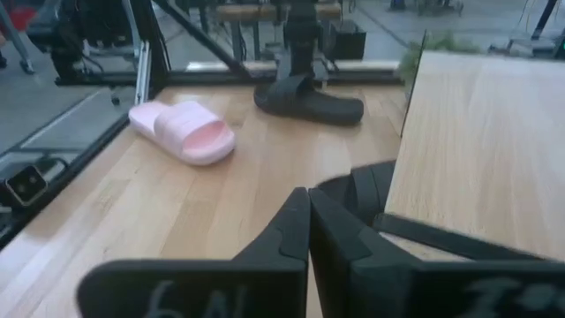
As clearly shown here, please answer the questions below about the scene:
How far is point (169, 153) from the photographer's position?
482 mm

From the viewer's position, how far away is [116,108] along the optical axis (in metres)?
2.633

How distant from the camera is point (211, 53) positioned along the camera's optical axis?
0.733m

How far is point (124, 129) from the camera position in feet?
1.839

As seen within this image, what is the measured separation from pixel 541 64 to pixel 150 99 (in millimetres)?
712

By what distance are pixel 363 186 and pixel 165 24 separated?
0.634 m

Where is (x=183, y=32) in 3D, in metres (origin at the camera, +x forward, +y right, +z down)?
(0.705, -0.242, -0.315)

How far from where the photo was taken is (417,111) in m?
0.262

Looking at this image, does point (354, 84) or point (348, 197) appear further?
point (354, 84)

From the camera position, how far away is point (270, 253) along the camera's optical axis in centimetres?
6.1

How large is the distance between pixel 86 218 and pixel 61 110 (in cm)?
288.7

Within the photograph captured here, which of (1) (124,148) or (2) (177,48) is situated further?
(2) (177,48)

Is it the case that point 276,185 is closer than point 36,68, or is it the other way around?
point 276,185

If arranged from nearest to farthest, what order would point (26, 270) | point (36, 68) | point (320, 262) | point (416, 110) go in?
point (320, 262) → point (416, 110) → point (26, 270) → point (36, 68)

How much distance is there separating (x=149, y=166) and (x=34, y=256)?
0.587 feet

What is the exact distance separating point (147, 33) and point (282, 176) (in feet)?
1.683

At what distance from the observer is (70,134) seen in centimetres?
224.1

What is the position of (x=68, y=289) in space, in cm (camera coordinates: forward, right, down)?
(28.9, -21.7, 13.3)

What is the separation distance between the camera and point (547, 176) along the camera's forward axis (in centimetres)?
18.3

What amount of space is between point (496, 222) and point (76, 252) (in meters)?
0.398

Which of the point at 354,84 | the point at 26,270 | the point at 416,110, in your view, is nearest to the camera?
the point at 416,110

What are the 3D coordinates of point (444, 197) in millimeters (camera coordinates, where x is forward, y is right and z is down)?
(171, 99, 23)

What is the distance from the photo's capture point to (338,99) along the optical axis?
566mm
